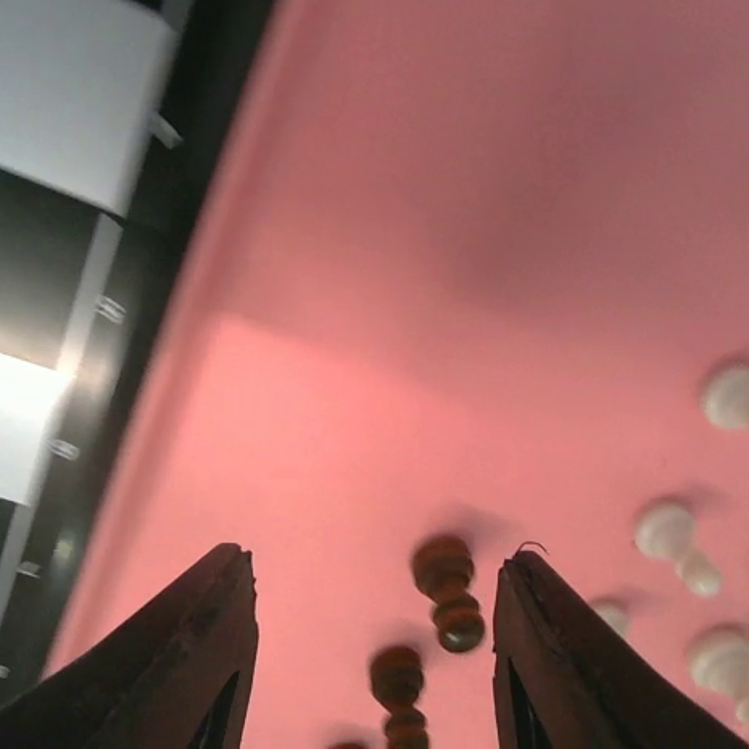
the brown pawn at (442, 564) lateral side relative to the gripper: right
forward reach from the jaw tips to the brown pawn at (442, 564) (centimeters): 5
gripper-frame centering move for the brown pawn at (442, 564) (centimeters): right 1 / down 4
